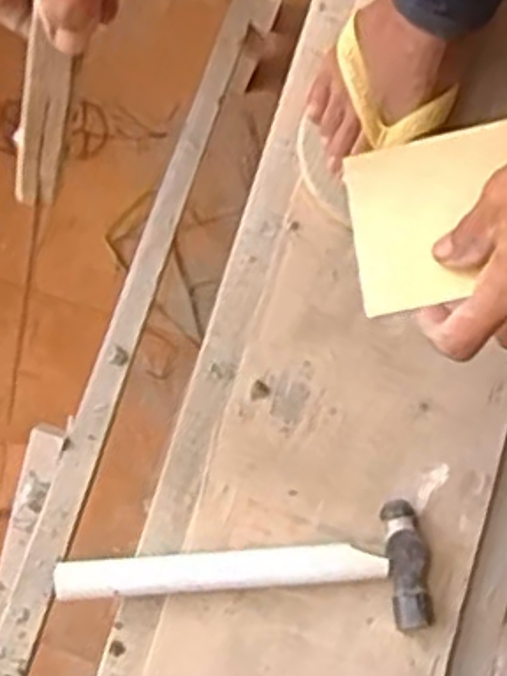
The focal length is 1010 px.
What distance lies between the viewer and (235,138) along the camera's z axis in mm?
1876

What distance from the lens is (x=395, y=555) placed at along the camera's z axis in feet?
2.256

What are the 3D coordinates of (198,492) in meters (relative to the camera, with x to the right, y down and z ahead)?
(-0.040, 0.110, 0.721)

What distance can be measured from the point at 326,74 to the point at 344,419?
0.858 ft

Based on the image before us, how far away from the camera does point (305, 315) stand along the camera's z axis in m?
0.757

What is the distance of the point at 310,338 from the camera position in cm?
75.4

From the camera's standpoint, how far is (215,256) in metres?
1.837

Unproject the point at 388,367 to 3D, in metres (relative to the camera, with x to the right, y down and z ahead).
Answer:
(0.100, 0.022, 0.748)

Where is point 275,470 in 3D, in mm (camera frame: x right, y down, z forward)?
(16, 96, 728)

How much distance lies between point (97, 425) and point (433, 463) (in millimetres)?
524

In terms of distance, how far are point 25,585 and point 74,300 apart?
0.889m

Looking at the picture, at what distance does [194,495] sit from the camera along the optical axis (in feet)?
2.367

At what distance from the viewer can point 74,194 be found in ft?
6.071

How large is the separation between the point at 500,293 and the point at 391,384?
276 mm

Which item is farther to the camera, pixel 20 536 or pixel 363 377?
pixel 20 536

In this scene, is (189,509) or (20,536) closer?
(189,509)

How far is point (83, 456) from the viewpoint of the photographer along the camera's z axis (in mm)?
1118

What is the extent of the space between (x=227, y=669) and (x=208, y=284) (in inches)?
46.56

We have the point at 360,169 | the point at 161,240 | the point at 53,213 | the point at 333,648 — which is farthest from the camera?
the point at 53,213

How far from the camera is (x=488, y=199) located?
1.588 feet

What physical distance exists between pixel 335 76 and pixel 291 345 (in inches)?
8.12

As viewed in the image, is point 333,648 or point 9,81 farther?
point 9,81

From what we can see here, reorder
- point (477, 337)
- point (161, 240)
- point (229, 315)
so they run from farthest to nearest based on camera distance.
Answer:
point (161, 240) → point (229, 315) → point (477, 337)
